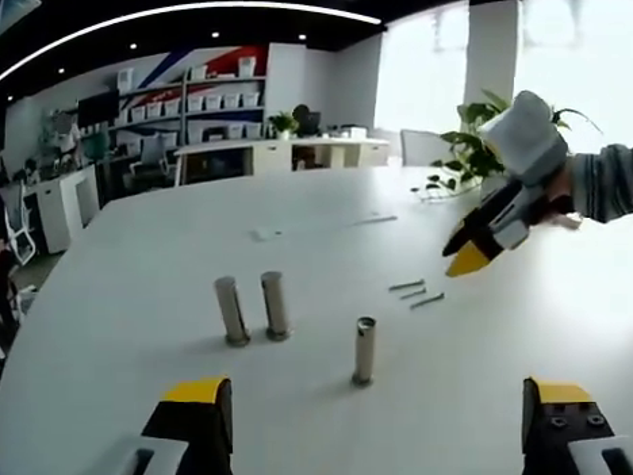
### Along the camera's depth axis, how much farther is the point at (517, 75) than the point at (418, 264)?
About 1.460 m

### how far is it the upright pins at (364, 349) to the point at (418, 264)
About 0.244 m

### Which is farther out, the point at (195, 137) or the point at (365, 420)?
The point at (195, 137)

### Is the upright pins at (364, 349) or the point at (346, 126) the nearer one?
The upright pins at (364, 349)

### How far back from the lens is the point at (337, 380)?
About 0.217 m

### Check whether the distance from the camera to the point at (522, 256) exceeds 0.9 m.
No

### The point at (337, 380) and the point at (195, 137): distance?
About 5.229 m

